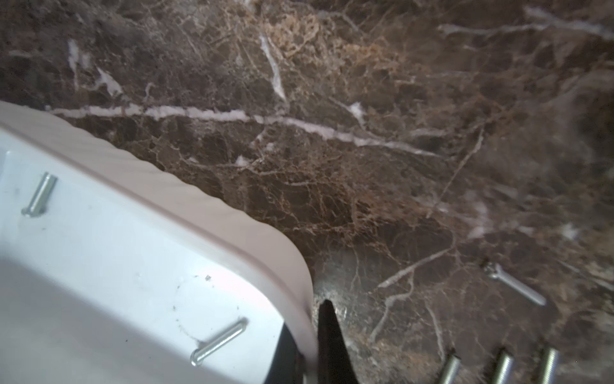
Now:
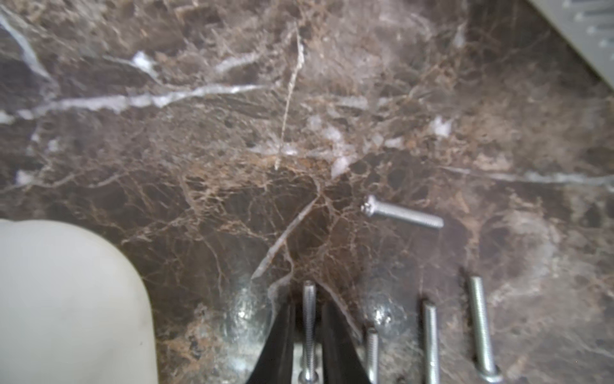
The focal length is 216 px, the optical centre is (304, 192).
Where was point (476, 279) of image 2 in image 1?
[552, 351]
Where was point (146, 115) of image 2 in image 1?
[345, 148]
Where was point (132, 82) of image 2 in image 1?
[343, 121]
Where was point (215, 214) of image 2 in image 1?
[368, 233]
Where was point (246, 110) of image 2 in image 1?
[421, 169]
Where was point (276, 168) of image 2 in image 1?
[427, 217]
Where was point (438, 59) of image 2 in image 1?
[588, 181]
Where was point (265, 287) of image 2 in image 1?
[385, 296]
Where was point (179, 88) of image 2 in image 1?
[377, 137]
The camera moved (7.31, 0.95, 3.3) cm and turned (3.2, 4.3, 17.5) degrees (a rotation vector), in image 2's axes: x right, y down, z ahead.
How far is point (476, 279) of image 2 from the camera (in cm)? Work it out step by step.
In image 1: (552, 351)
Lens distortion: small, but non-square pixels can throw off triangulation
Depth ≈ 9.2 cm
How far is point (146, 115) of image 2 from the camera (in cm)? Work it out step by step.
In image 1: (345, 148)
Lens distortion: small
Without the rotation = (345, 148) rotated by (-3.2, -4.3, -17.5) degrees = (315, 153)
Disparity in x = 315 - 146 = 169 px
Pixels from centre = 315 - 304 = 11 px
Depth = (focal length · move right - pixels from centre · move ahead) / disparity = (216 · 7.31 - 11 · 3.3) / 169 = (1578.96 - 36.3) / 169 = 1542.66 / 169 = 9.1 cm
